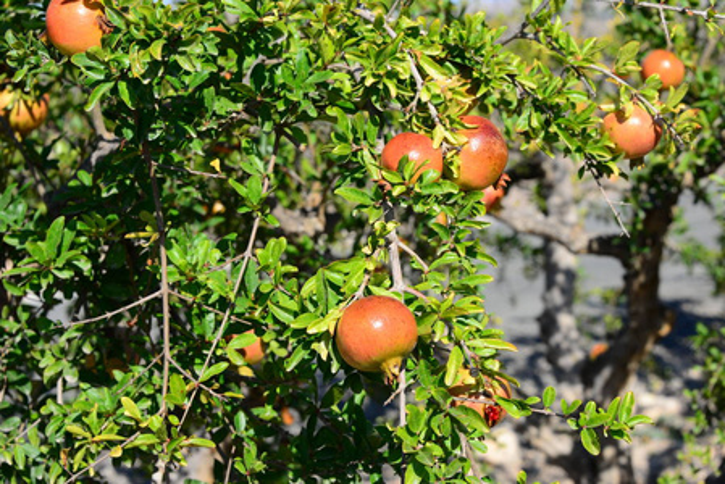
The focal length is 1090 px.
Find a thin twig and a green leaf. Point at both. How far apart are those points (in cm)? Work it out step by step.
Thin twig: at (241, 273), depth ~ 124.5 cm
Green leaf: at (493, 344), depth ~ 113.5 cm
Difference in the image plane ~ 28.3 cm
Depth difference = 124.5 - 113.5 = 11.0 cm
Total distance = sqrt(difference in the image plane**2 + depth difference**2) = sqrt(28.3**2 + 11.0**2) = 30.4 cm
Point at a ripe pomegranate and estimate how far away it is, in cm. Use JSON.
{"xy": [377, 334], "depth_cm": 104.9}
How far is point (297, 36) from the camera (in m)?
1.32
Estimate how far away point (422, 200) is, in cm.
114.4
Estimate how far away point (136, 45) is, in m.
1.19
